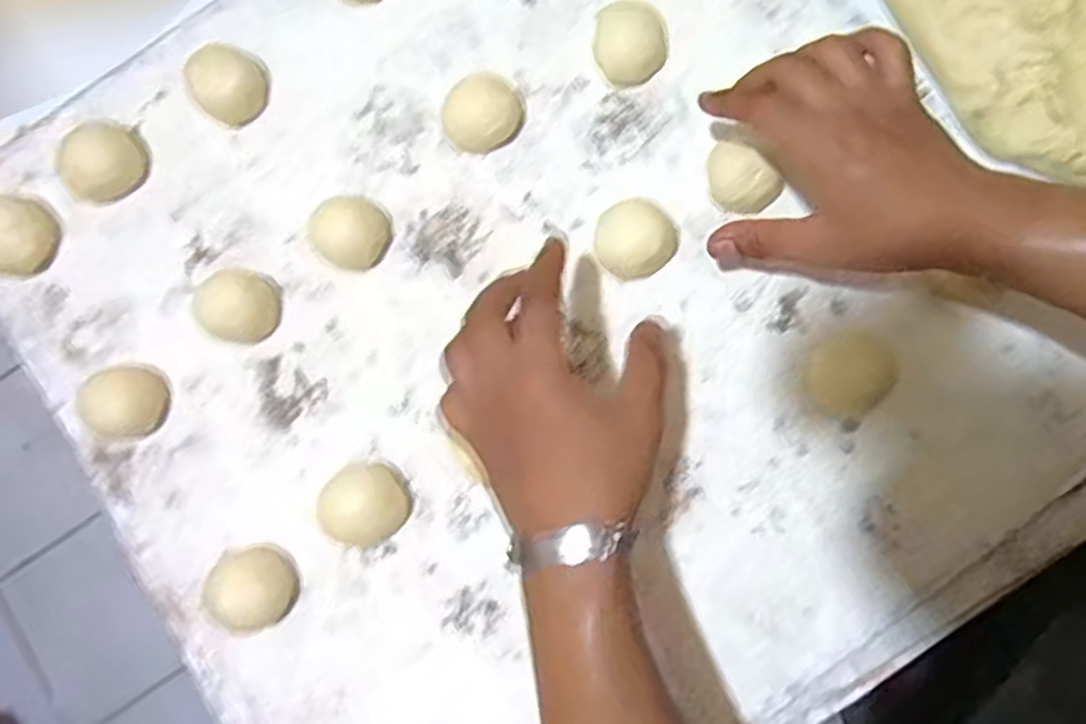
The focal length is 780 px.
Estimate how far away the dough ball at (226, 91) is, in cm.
49.9
